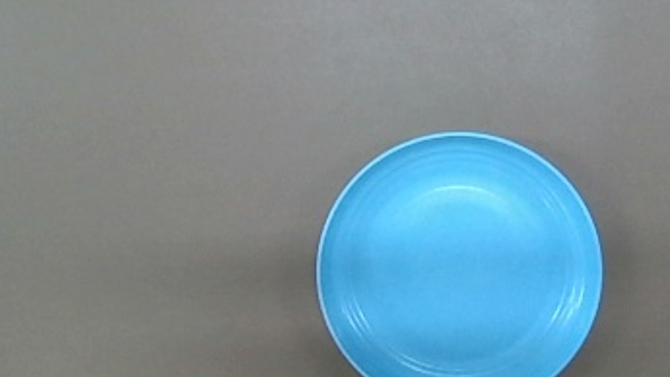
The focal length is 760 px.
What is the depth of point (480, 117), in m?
0.535
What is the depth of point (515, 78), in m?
0.532
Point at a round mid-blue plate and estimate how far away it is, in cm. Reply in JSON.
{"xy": [457, 251], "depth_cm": 53.5}
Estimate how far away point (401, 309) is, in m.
0.537
